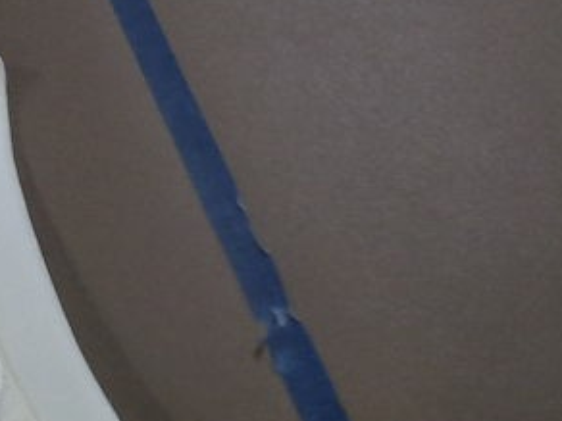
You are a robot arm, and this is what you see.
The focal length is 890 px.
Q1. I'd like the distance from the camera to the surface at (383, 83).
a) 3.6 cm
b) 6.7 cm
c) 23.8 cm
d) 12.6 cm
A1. c

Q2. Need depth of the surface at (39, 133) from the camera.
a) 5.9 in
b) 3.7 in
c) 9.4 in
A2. c

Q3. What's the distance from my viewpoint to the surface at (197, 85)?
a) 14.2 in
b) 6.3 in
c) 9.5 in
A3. c

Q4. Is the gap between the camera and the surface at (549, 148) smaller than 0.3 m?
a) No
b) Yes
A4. b

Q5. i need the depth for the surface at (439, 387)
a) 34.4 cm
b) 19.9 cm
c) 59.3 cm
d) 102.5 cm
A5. b

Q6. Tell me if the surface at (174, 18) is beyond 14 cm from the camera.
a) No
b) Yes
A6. b

